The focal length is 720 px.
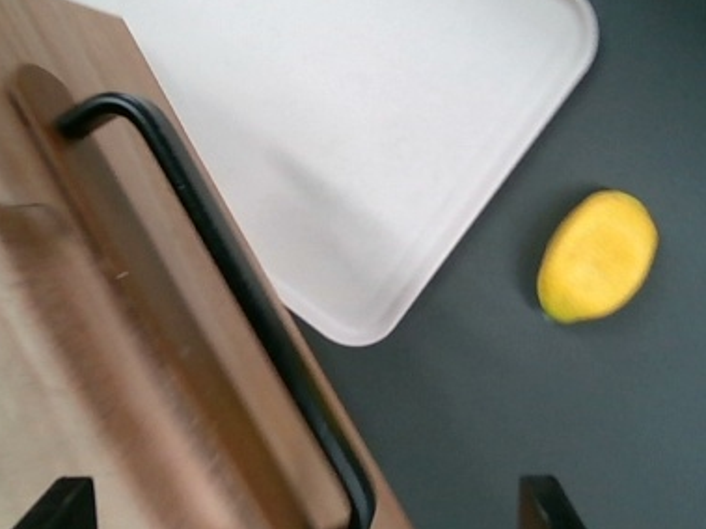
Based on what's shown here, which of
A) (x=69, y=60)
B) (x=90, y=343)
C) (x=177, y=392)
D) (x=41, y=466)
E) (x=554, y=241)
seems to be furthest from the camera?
(x=554, y=241)

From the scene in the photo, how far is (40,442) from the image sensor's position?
31.3 centimetres

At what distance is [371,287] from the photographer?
0.49 metres

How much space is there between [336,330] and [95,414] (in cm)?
32.1

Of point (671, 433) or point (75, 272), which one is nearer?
point (75, 272)

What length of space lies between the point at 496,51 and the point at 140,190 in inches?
10.83

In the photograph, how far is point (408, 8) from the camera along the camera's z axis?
45.0 centimetres

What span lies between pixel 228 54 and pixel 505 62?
18.4 cm

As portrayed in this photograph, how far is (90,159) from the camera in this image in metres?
0.23

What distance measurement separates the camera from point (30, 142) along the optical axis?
0.20 m

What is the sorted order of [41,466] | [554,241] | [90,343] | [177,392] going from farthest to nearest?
[554,241]
[41,466]
[177,392]
[90,343]

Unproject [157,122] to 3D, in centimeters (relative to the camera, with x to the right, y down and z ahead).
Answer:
(-5.8, -4.3, 21.3)

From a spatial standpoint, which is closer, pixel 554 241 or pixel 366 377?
pixel 554 241

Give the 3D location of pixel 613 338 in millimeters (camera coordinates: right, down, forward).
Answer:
(167, 47, 462)

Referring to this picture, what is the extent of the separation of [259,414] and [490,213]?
0.854 ft

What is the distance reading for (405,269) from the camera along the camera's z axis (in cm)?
48.2

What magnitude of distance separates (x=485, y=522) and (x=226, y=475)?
1.117 ft

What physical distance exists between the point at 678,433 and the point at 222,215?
1.220 ft

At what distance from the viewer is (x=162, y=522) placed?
18.7cm

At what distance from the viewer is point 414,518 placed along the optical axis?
0.52m

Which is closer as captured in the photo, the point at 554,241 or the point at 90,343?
the point at 90,343

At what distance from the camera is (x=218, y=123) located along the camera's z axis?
491mm

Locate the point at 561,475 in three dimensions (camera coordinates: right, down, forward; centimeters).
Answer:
(14.0, 14.2, 48.7)
